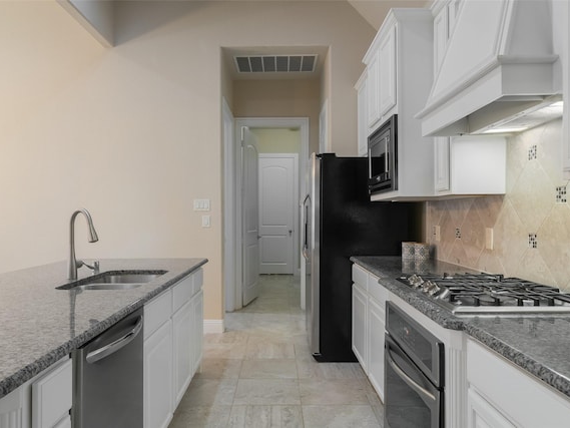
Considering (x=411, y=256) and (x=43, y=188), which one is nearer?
(x=411, y=256)

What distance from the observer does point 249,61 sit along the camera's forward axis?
4.45 m

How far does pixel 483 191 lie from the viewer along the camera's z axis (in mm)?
2102

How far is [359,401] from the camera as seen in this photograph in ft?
8.54

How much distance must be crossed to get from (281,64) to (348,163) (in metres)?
1.84

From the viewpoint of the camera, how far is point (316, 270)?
3266 millimetres

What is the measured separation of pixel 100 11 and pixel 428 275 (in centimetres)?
351

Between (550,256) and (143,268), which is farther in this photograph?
(143,268)

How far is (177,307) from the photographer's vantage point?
223cm

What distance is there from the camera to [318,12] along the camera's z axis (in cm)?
402

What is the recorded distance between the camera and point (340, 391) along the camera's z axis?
275 centimetres

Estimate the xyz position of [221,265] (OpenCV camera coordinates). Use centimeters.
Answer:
(-61, 49, 404)

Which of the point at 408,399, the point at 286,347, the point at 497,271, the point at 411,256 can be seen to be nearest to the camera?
the point at 408,399

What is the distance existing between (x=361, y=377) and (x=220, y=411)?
105 centimetres

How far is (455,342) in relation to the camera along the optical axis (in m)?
1.33

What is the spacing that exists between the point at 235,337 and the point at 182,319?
5.47ft

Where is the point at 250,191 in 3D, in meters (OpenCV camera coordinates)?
(-0.43, -0.28, 5.25)

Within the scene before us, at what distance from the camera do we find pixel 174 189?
13.2 feet

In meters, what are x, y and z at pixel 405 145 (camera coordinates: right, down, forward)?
(0.72, -0.41, 2.52)

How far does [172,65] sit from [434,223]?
9.17 ft

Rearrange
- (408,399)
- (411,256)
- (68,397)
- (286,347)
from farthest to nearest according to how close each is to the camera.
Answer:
(286,347), (411,256), (408,399), (68,397)

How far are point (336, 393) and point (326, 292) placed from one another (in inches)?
30.1
